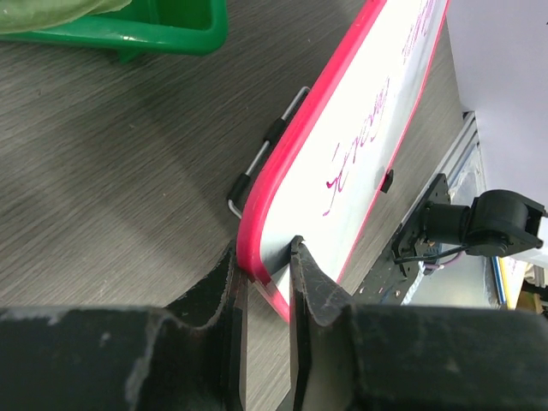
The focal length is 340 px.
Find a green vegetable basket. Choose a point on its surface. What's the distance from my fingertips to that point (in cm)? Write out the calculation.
Where the fingertips would meet: pixel (267, 248), depth ~ 14.9 cm
Green vegetable basket: pixel (149, 26), depth ~ 16.9 cm
Forward = object depth - fingertip depth = 16.9 - 14.9 = 2.0 cm
Right of the fingertips ~ -6.0 cm
Down from the fingertips ~ -11.0 cm
Straight-line distance = sqrt(forward**2 + right**2 + down**2) = sqrt(2.0**2 + (-6.0)**2 + (-11.0)**2) = 12.7 cm
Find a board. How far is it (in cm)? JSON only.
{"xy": [317, 187], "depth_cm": 14.9}
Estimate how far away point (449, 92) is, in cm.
60.5
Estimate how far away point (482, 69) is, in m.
0.617
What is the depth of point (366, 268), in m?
0.447
